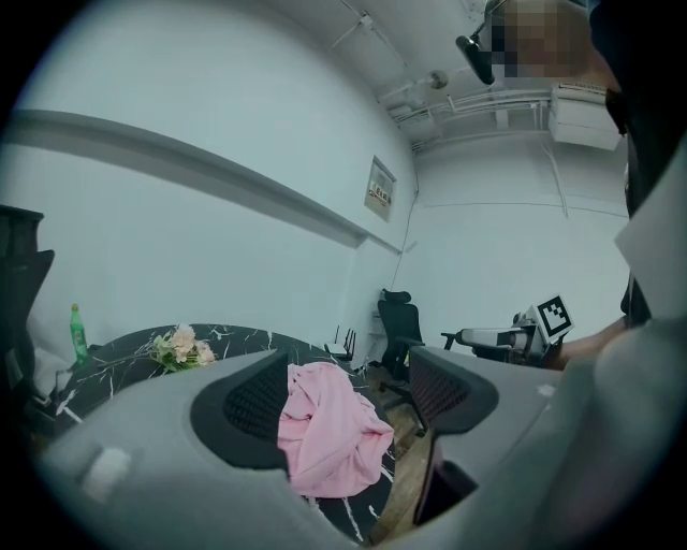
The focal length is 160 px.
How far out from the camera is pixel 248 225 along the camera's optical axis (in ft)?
2.79

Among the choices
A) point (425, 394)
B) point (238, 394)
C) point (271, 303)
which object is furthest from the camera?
point (271, 303)

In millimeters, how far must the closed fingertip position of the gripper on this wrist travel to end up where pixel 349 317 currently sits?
1439

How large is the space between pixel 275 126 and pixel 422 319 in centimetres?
206.8

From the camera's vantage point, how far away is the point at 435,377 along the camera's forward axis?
0.06 metres

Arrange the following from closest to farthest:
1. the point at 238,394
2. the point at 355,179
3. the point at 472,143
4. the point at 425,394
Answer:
the point at 238,394 → the point at 425,394 → the point at 355,179 → the point at 472,143

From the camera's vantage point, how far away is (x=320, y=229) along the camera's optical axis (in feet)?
4.02

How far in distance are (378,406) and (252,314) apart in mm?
886

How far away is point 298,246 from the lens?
111.3cm

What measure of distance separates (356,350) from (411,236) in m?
1.47

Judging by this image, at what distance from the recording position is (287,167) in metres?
0.81

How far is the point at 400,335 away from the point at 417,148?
2427 mm

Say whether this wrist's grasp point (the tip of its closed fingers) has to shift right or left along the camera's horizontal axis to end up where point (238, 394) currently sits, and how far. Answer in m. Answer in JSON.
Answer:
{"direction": "left", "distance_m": 0.048}

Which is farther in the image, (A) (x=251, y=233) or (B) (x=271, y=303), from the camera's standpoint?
(B) (x=271, y=303)

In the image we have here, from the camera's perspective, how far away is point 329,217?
1.23 metres

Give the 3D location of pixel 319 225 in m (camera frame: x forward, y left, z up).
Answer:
(1.211, 0.208, 0.346)

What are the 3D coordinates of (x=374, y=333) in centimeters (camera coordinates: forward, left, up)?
(175.0, -31.2, -71.9)

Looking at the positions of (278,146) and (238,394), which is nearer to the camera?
(238,394)

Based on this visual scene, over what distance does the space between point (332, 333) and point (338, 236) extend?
885 mm

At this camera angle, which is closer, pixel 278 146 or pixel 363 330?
pixel 278 146

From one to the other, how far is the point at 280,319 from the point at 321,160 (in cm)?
113.1

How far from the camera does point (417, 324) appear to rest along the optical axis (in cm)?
157.5

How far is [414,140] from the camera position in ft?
5.89

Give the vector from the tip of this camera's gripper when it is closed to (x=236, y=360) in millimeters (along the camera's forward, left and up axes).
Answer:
(-46, 61, 10)

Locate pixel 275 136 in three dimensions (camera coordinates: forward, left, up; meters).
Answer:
(0.723, 0.403, 0.755)

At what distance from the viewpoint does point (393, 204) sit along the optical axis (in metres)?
1.67

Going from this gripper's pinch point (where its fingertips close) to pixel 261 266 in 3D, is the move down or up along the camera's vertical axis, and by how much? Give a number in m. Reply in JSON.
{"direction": "up", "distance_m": 0.073}
